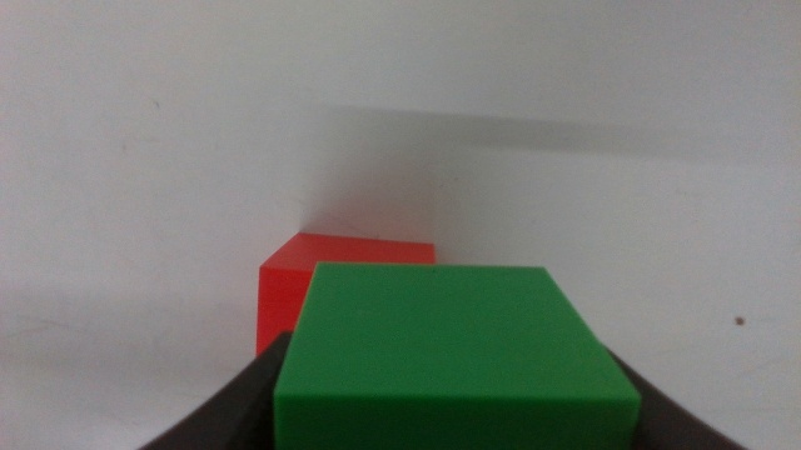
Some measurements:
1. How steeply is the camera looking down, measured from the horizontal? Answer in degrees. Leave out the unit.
83
